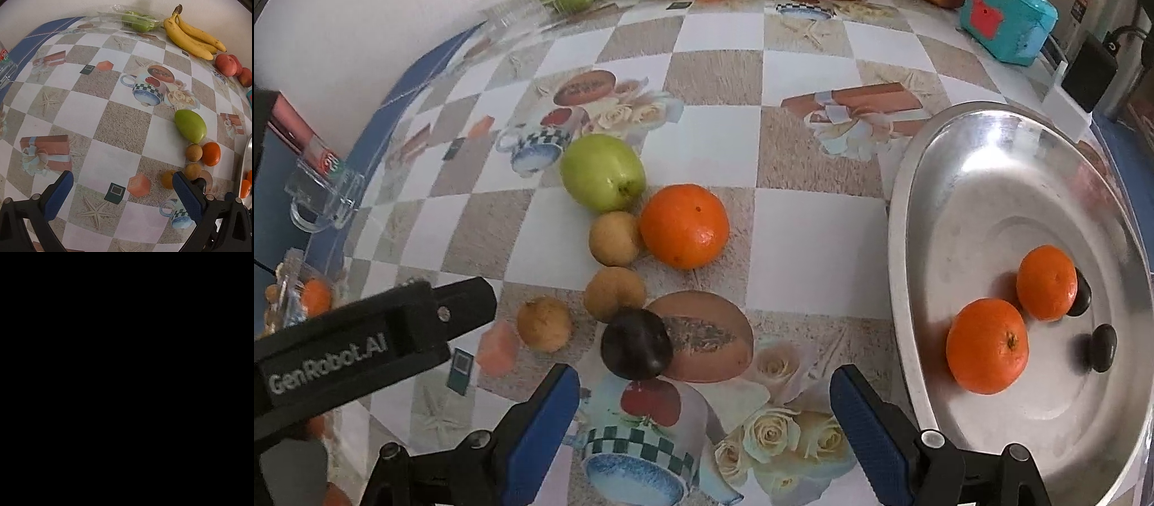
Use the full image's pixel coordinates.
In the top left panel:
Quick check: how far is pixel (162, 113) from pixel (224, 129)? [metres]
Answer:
0.143 m
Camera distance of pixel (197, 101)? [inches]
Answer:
7.4 in
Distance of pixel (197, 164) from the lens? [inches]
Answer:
5.3 in
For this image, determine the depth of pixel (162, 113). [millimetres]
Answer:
173 mm
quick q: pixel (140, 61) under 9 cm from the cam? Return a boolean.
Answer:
false
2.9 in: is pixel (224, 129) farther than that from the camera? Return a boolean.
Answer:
true
